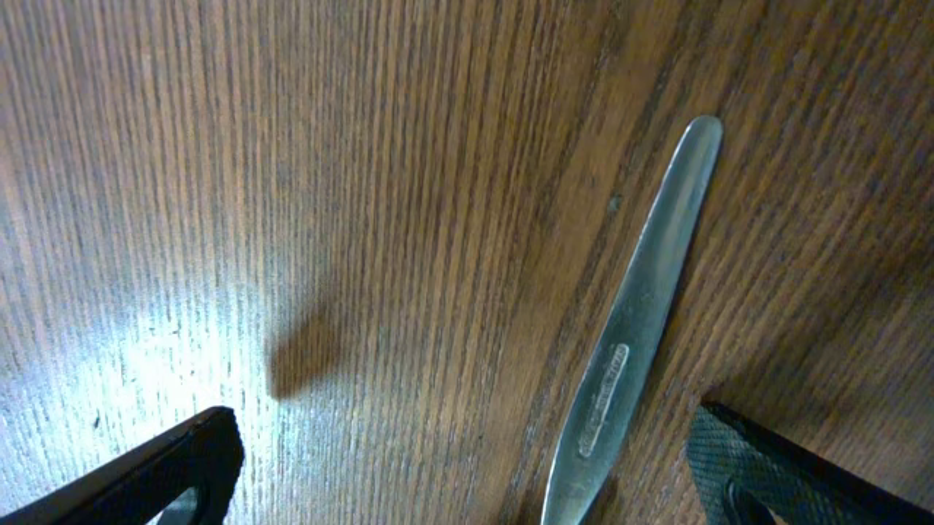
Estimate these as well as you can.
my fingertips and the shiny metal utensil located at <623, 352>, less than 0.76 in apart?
Nope
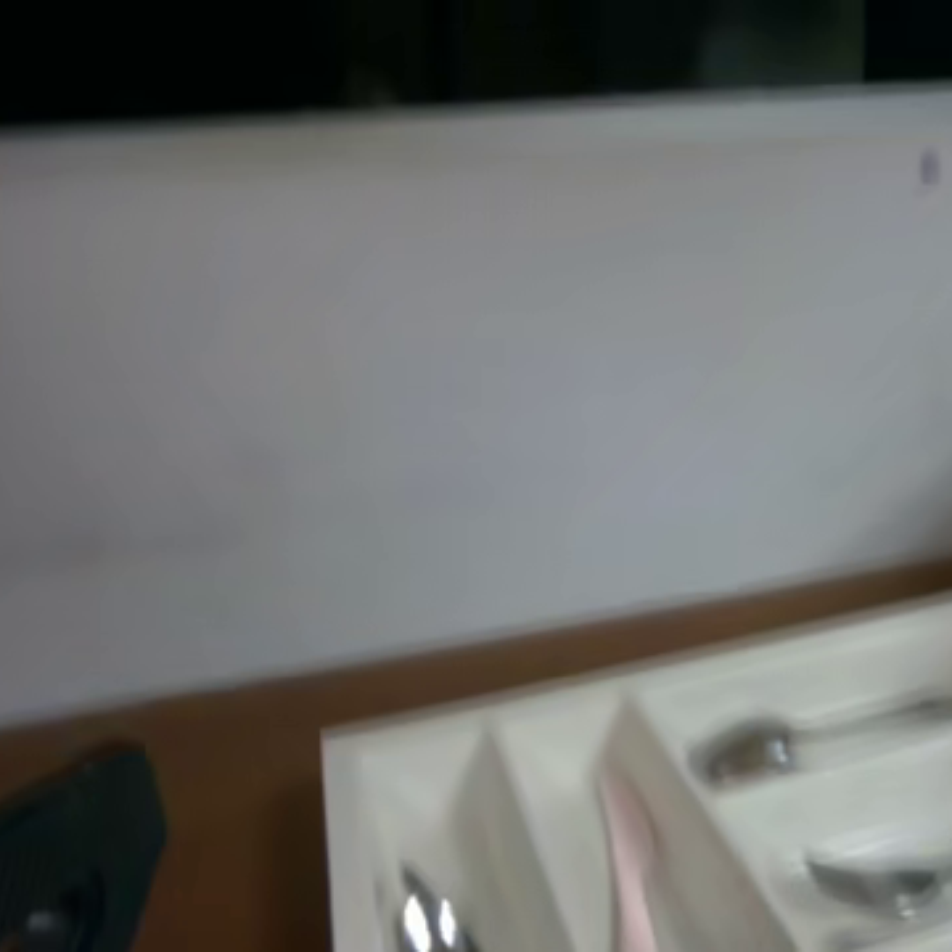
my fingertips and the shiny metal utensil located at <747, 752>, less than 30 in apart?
Yep
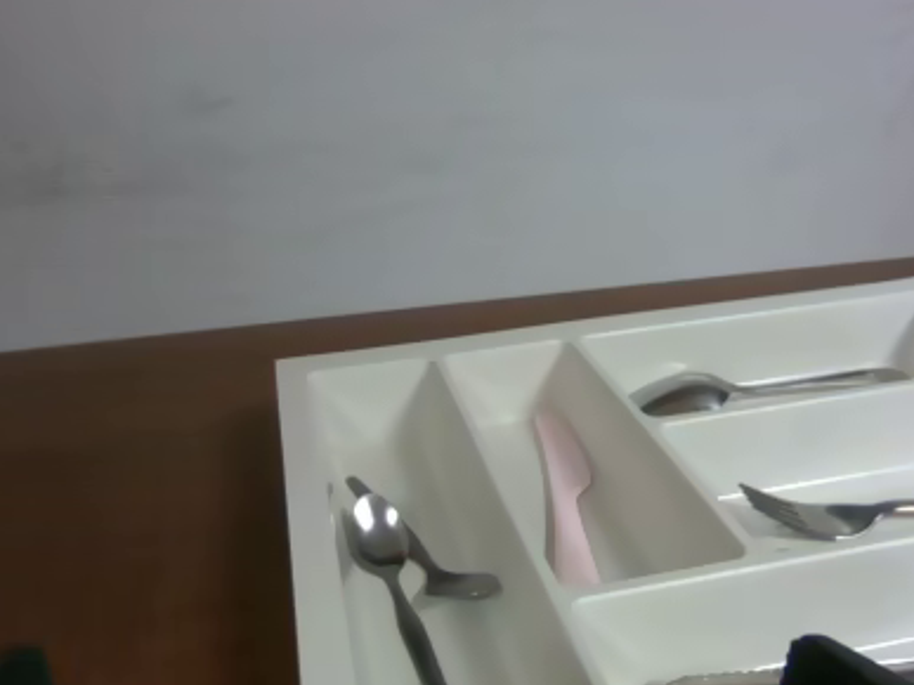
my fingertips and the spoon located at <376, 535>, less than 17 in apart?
Yep
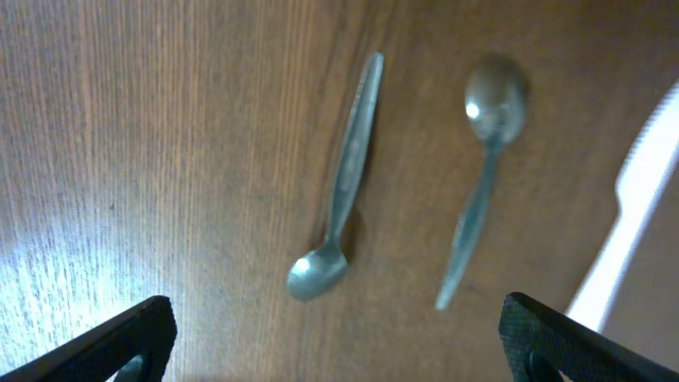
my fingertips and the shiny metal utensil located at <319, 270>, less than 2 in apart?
Nope
